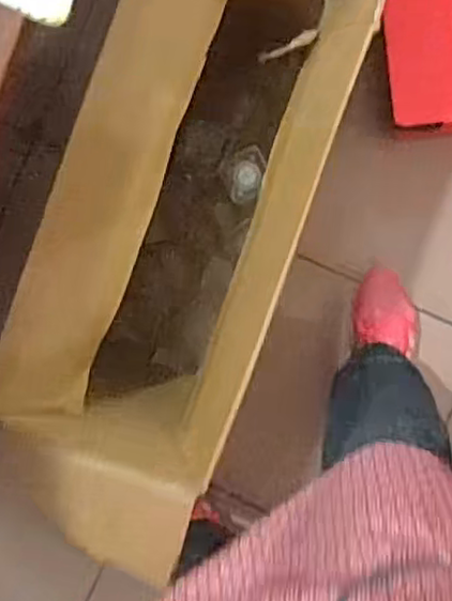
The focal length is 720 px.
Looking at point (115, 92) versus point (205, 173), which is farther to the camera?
point (205, 173)

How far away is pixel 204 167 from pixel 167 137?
0.337 m

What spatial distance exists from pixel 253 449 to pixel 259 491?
0.065m

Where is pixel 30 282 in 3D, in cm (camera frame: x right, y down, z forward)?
(-19.5, -2.0, 71.6)

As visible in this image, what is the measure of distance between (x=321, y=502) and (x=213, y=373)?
184 mm

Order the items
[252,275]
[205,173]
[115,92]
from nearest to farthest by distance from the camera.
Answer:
[115,92], [252,275], [205,173]

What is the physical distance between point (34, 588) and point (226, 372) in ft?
2.994

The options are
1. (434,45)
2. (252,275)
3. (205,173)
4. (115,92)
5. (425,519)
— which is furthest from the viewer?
(205,173)

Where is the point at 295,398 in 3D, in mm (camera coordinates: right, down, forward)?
(111, 154, 1203)

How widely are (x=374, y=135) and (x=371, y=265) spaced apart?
21.0 centimetres

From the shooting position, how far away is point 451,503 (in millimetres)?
635

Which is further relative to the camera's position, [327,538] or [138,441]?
[138,441]

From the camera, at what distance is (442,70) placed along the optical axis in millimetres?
990

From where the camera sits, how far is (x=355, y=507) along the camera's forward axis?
63.8cm

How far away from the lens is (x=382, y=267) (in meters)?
1.170

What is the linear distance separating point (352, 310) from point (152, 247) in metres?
0.338

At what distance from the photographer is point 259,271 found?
797 millimetres

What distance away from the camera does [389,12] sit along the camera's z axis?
1.002 m

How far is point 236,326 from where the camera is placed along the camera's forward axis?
2.636ft

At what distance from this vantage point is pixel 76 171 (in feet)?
2.330

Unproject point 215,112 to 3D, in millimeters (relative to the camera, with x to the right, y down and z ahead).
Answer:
(-16, -286, 1063)

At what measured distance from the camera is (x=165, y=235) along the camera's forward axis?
1.123 metres
